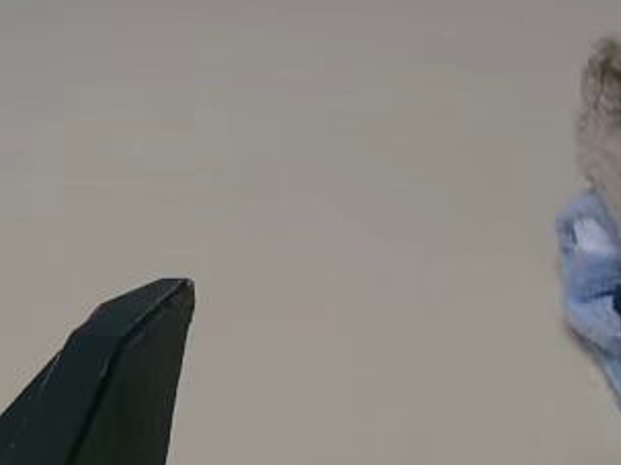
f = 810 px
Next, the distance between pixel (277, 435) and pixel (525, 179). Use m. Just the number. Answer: 0.185
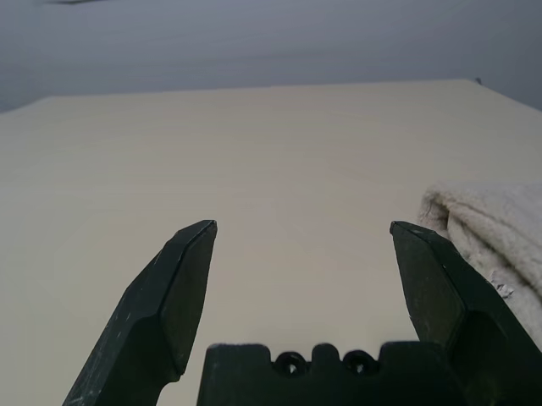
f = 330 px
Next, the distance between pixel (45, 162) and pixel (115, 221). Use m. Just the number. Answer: 0.288
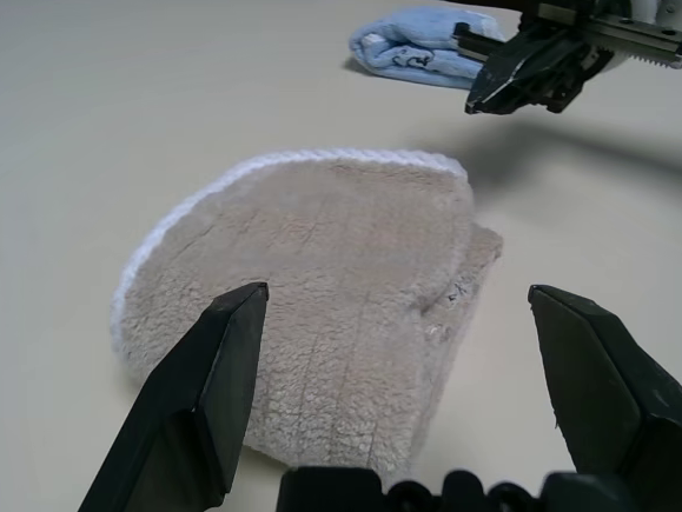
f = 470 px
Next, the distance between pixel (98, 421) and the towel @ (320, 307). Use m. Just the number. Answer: 0.112
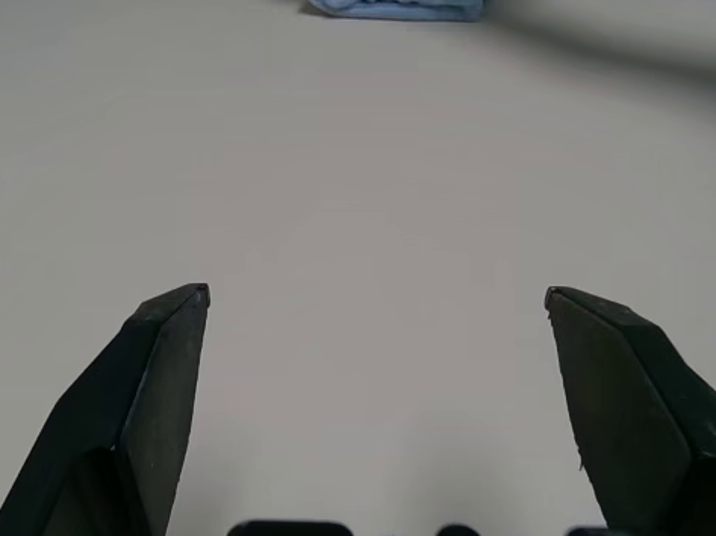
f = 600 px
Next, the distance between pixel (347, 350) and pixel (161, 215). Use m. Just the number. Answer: 0.134
